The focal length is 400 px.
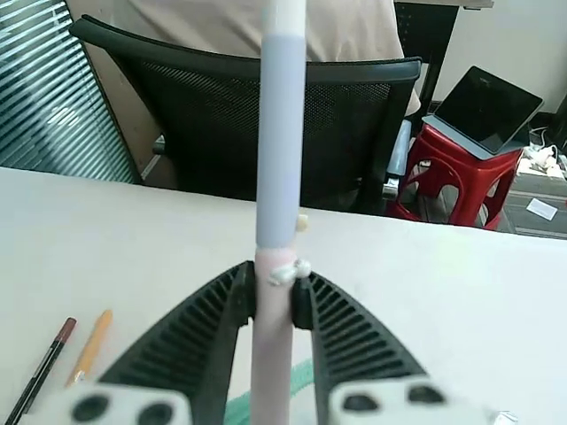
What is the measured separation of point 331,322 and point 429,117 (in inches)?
55.27

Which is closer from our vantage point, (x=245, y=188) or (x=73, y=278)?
(x=73, y=278)

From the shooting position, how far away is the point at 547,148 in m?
2.018

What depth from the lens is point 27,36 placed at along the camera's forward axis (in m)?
0.923

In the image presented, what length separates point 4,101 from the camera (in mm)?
902

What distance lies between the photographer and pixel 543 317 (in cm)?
43.1

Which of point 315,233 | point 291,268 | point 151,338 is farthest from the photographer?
point 315,233

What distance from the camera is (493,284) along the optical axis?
46.0cm

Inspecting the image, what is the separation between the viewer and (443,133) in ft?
4.301

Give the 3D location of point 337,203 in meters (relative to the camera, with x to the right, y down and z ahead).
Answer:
(0.092, -0.019, 0.797)

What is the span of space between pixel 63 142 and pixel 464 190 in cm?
119.5

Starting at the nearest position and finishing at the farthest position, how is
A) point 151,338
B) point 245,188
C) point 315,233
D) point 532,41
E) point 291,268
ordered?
point 151,338
point 291,268
point 315,233
point 245,188
point 532,41

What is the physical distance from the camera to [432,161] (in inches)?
52.98

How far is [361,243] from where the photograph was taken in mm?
499

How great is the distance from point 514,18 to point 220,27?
1.899 meters

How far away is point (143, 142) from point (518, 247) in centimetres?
116.0

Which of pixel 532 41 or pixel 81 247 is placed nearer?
pixel 81 247

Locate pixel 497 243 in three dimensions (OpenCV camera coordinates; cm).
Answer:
(26.0, 4.0, 50.9)

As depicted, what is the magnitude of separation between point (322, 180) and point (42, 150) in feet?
2.497

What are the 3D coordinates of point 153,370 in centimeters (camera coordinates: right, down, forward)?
(-2.9, 3.4, 8.5)

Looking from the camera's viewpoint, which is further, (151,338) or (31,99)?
(31,99)

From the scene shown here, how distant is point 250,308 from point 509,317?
1.301 feet

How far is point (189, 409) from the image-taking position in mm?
74
